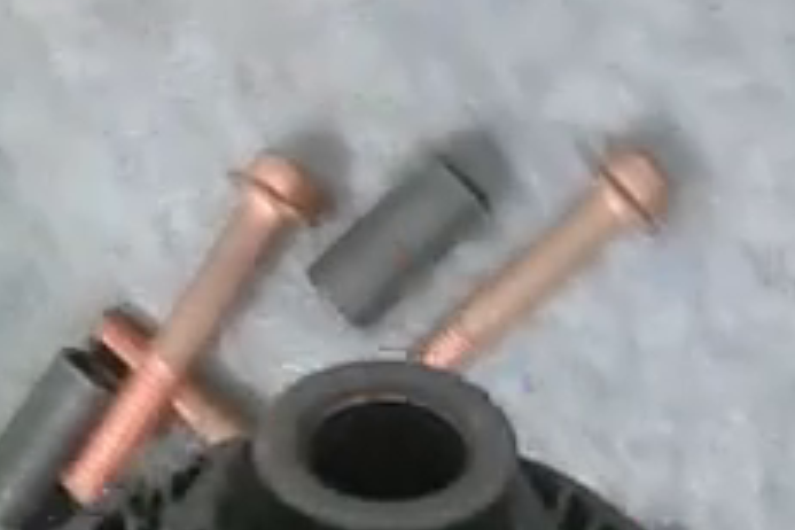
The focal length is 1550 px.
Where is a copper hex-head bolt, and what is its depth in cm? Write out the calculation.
Location: (283, 197)
Edges: (61, 479), (298, 170)
Size in pixels = √((298 - 61)² + (479 - 170)²) = 389 px
True size ≈ 7.4 cm
Distance from the camera = focal length · true size / size in pixels = 1550 · 7.4 / 389 = 29.5 cm
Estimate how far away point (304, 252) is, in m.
0.306
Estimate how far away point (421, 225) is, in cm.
28.7
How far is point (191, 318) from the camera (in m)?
0.293
